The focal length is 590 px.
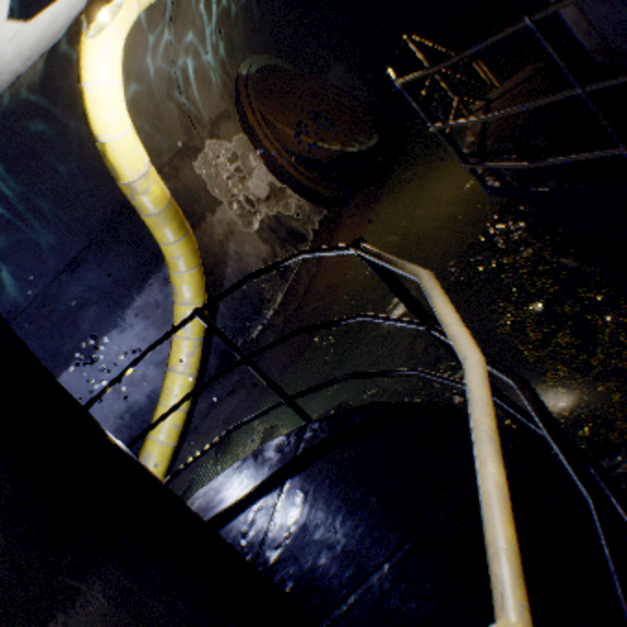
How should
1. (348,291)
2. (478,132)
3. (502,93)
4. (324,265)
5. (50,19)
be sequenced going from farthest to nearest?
(324,265) → (348,291) → (502,93) → (478,132) → (50,19)

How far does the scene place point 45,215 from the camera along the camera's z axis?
6.84m

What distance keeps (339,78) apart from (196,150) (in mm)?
6000

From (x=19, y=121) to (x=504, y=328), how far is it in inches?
210

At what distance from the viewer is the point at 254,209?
30.4ft

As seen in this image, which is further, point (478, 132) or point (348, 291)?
point (348, 291)

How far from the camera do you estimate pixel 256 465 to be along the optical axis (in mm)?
4652

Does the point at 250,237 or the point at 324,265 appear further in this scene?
the point at 324,265

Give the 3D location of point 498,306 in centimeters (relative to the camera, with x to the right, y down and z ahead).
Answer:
(170, -6, 605)

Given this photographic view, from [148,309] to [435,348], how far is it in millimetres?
3745

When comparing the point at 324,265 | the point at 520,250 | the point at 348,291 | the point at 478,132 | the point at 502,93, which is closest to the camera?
the point at 520,250

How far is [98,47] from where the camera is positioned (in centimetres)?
534

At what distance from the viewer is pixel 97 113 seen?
5.52 metres

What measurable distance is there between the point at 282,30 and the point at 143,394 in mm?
8235

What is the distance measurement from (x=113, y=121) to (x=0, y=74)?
108 centimetres

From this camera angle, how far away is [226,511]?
14.5ft

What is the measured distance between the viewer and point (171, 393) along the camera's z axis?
7.42 meters

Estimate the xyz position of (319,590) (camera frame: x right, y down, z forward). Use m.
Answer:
(0.01, 1.45, 3.10)

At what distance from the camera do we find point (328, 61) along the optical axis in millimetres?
13446

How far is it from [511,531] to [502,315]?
5.10 meters

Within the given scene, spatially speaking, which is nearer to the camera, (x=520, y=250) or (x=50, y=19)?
(x=50, y=19)

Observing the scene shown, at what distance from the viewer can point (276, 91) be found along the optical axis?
10.9m

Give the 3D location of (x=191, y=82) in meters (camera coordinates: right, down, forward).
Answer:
(-1.89, -3.48, 8.83)
